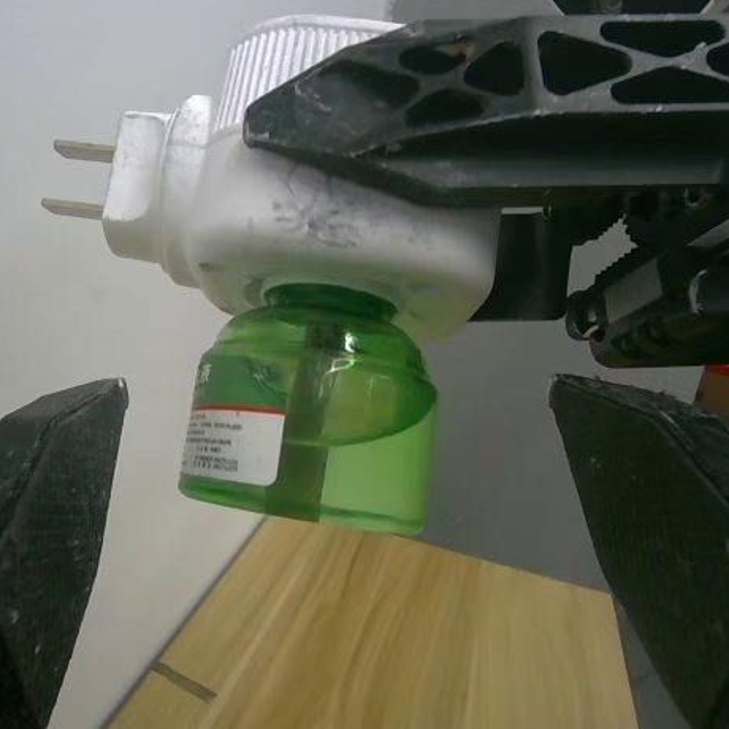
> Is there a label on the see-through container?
Yes, there is.
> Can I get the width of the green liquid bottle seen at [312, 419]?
1.6 inches.
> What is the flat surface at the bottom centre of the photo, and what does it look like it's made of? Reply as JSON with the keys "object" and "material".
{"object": "board or tabletop", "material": "wood"}
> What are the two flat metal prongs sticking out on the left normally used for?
Plugging into a power outlet
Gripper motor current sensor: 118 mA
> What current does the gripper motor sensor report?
118 mA
